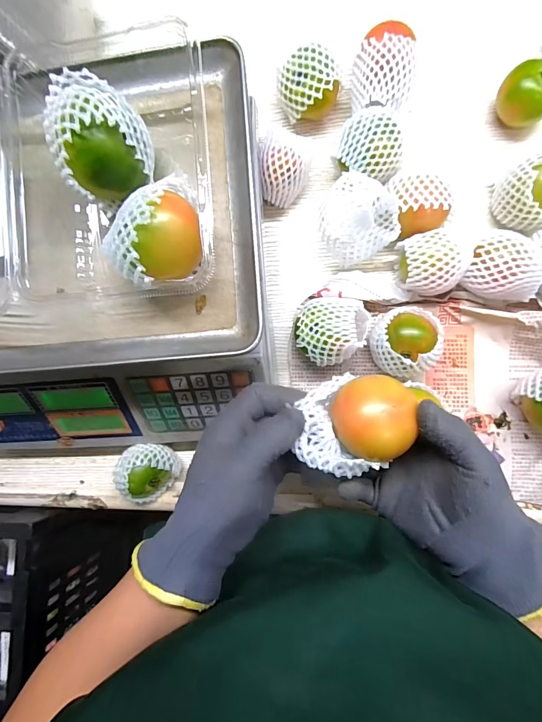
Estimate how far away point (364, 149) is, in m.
0.314
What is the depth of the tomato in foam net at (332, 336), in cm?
33.8
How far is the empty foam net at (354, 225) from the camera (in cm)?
34.0
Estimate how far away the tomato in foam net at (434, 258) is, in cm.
32.7
